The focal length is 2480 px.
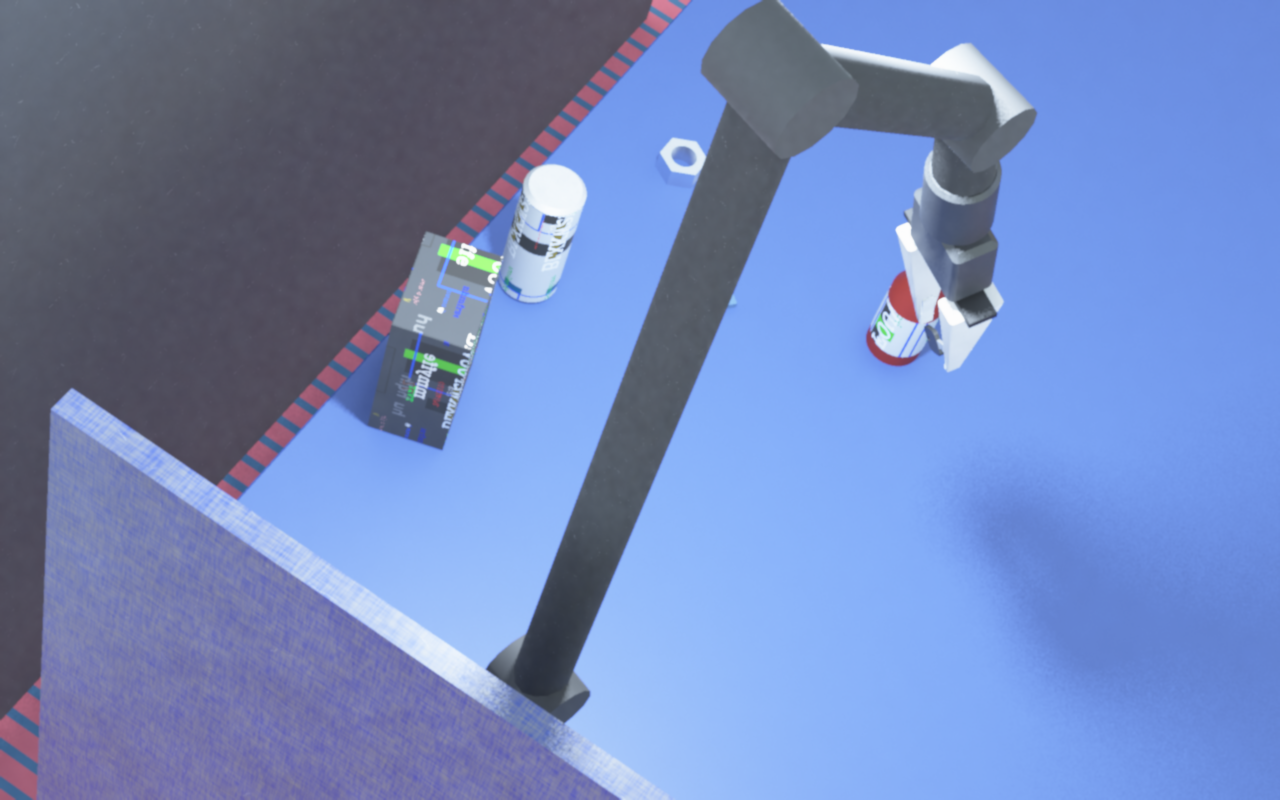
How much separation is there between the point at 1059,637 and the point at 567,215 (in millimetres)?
541

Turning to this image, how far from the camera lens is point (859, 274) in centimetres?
223.6

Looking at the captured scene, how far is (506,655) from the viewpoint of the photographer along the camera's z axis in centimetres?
174.6

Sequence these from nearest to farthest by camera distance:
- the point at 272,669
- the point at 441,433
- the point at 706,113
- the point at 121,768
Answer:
the point at 272,669, the point at 121,768, the point at 441,433, the point at 706,113

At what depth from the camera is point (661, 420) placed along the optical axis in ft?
4.699

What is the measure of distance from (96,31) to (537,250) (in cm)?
39.9

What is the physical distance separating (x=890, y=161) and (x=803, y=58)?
1.146 m

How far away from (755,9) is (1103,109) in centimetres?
128.5

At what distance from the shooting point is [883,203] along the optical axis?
228.8 cm

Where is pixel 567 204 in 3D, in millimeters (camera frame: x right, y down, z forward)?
(-60, -161, 2036)

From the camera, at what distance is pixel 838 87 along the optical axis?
1.187 m

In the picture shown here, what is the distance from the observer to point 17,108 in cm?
194.5

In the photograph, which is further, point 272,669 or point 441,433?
point 441,433

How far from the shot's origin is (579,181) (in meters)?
2.051

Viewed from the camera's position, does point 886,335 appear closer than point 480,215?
Yes

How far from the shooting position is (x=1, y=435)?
2320mm

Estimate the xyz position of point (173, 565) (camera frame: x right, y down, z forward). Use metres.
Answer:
(-0.297, 0.105, 1.576)
